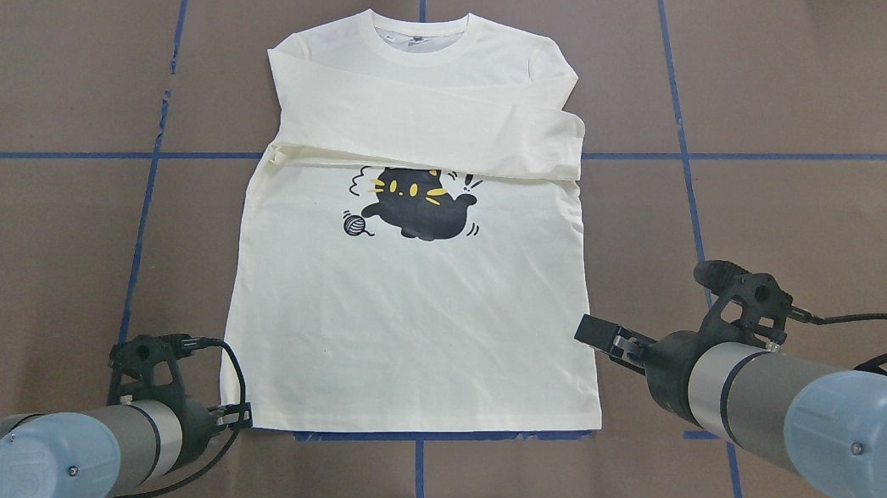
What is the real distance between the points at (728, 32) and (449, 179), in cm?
53.7
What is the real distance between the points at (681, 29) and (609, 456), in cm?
68.8
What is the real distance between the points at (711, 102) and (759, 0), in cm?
23.8
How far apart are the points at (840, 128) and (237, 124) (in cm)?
93.7
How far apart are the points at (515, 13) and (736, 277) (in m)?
0.657
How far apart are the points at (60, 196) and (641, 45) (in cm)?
92.8
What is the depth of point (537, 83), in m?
0.935
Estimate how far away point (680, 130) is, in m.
0.919
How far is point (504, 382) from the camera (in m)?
0.784
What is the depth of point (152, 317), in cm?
80.7
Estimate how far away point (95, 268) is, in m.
0.826
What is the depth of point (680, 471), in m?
0.744
